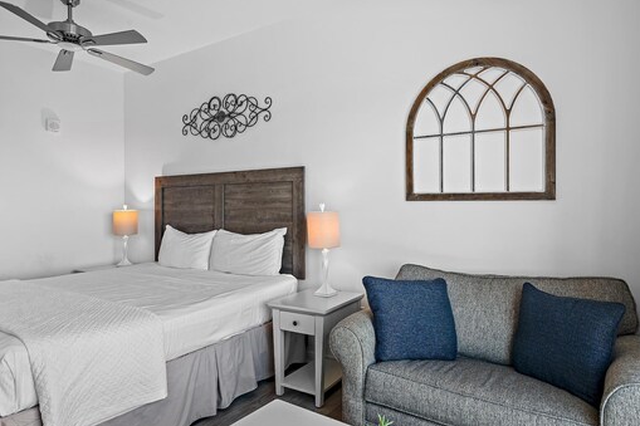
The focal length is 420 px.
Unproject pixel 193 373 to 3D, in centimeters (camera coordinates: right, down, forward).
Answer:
(-71, 90, 237)

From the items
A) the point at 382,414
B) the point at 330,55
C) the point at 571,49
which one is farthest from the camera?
the point at 330,55

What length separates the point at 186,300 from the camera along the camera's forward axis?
2.56 m

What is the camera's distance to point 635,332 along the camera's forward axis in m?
1.99

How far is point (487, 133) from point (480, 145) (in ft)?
0.25

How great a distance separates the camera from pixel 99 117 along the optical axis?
4.46 m

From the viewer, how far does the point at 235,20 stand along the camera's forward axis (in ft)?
11.3

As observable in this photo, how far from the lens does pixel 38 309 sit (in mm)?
2200

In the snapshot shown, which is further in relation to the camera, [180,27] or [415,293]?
[180,27]

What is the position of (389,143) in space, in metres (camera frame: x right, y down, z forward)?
(0.48, -0.48, 2.97)

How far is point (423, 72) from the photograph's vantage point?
2.83 metres

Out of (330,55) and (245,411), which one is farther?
(330,55)

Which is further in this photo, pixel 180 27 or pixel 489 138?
pixel 180 27

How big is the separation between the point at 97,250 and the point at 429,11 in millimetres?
3852

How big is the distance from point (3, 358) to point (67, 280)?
1.63 m

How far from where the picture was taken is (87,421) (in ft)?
6.05

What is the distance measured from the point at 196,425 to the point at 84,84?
356 cm

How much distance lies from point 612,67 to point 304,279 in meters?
2.40

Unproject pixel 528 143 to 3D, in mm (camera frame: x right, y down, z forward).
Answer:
(1218, -402, 2476)

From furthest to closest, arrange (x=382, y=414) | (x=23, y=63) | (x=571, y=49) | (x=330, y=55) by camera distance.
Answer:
(x=23, y=63), (x=330, y=55), (x=571, y=49), (x=382, y=414)

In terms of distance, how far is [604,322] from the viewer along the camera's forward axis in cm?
173

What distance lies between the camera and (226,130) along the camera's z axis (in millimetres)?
3868

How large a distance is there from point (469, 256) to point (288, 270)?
1.43 meters
